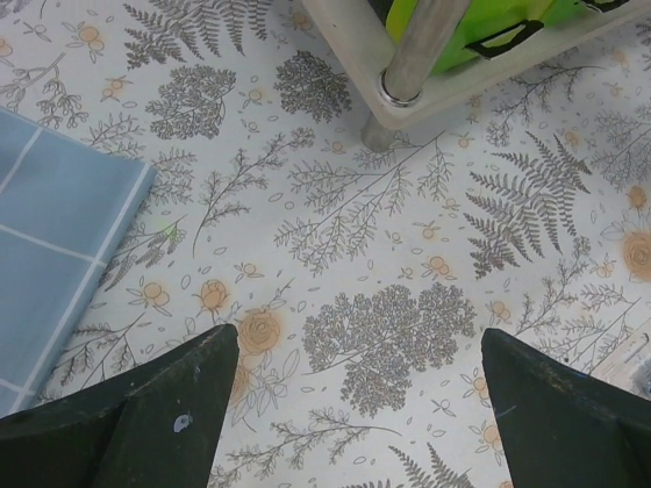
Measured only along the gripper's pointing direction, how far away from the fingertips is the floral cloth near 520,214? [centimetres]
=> 20.4 centimetres
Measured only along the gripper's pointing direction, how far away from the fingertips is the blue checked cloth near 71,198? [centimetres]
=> 14.6 centimetres
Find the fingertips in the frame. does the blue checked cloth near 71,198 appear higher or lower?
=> higher
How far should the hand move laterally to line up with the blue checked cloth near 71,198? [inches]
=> left by 7.4 inches
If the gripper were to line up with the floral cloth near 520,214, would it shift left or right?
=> right
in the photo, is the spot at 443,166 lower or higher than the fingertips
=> higher
